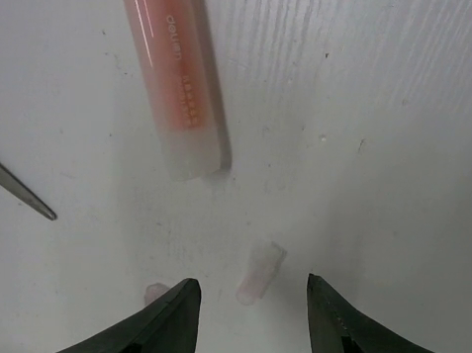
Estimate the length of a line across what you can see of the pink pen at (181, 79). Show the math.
Physical size ≈ 2.1 cm
Endpoints: (148, 88), (205, 74)
Size in pixels = √((205 - 148)² + (88 - 74)²) = 59 px
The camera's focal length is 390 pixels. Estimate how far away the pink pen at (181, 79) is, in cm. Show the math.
Distance = focal length × physical size / size in pixels = 390 × 2.1 / 59 = 13.9 cm
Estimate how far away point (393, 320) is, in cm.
16.5
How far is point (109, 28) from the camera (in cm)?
15.1
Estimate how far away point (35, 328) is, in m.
0.27
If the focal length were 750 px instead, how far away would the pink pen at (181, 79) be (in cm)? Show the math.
Distance = focal length × physical size / size in pixels = 750 × 2.1 / 59 = 26.7 cm
